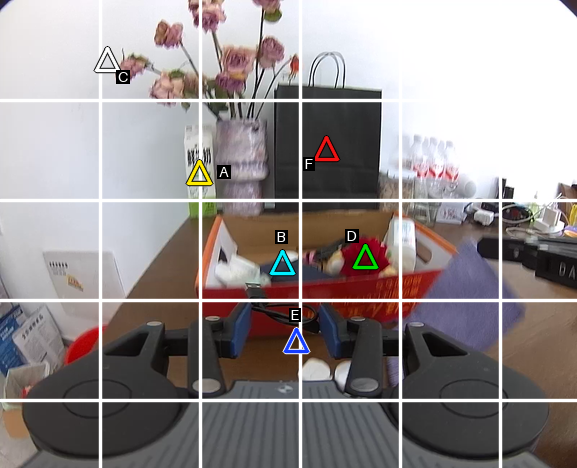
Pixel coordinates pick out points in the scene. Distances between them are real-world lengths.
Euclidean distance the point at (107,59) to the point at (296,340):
92 cm.
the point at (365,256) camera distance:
29 cm.
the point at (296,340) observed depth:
28 cm.
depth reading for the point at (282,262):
38 cm.
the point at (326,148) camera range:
61 cm.
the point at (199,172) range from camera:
63 cm.
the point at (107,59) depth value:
55 cm.
